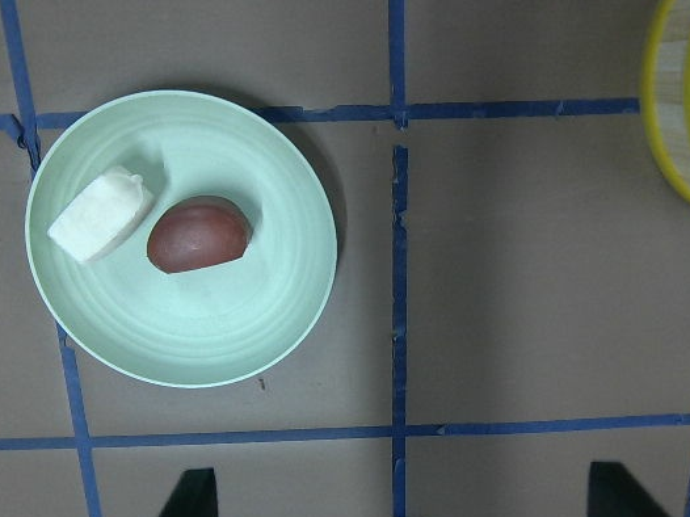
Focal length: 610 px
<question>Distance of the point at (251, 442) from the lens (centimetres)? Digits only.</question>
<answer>46.9</answer>
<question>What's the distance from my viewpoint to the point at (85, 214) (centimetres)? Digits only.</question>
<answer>37.0</answer>
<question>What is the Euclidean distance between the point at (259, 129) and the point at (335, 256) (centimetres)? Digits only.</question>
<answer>9.4</answer>
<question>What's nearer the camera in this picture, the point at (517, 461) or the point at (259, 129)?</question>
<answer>point at (259, 129)</answer>
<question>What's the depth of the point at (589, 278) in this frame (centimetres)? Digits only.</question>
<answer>43.7</answer>
